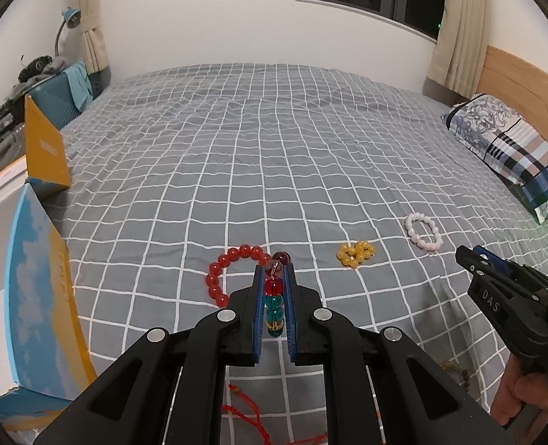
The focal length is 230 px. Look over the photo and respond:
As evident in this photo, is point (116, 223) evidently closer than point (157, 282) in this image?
No

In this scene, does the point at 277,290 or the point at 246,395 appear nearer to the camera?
the point at 277,290

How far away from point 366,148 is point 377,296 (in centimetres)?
39.1

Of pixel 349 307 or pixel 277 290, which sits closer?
pixel 277 290

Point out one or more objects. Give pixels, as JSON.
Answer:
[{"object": "red bead bracelet", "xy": [234, 268]}, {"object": "yellow bead bracelet", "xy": [356, 253]}, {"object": "multicolour bead bracelet", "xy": [274, 301]}, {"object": "pink-white bead bracelet", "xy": [424, 232]}, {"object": "red cord", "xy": [265, 434]}]

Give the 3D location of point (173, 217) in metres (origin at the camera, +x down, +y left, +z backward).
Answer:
(-0.006, 0.130, -0.273)

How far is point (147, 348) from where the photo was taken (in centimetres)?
5.3

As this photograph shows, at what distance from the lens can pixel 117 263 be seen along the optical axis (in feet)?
0.701

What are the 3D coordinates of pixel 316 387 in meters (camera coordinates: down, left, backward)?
(0.143, -0.037, -0.155)

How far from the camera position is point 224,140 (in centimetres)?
45.9

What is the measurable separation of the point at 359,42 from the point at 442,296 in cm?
112.4

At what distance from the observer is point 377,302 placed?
213 mm

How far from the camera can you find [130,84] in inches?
29.02

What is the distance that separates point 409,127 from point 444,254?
1.956 ft

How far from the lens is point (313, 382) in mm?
159

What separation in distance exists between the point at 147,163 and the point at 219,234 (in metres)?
0.240

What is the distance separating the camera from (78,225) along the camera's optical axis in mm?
246

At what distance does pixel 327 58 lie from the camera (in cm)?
84.5
